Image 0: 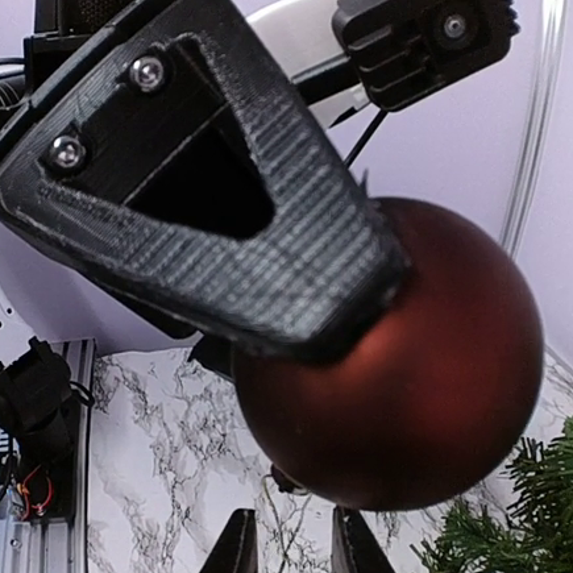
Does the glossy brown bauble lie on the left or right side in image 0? Right.
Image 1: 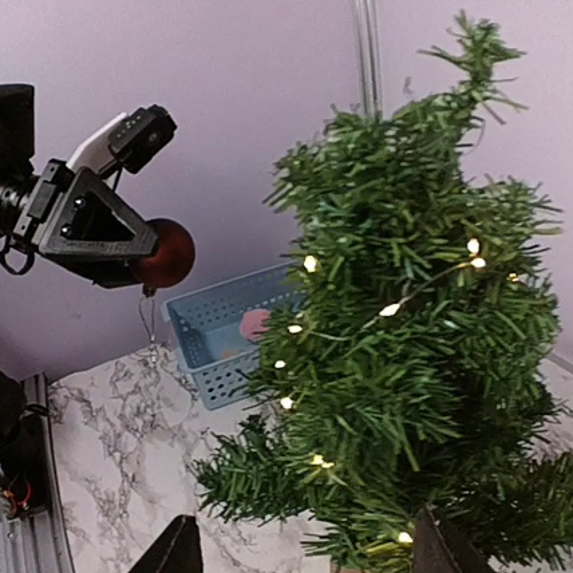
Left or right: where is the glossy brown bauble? Left.
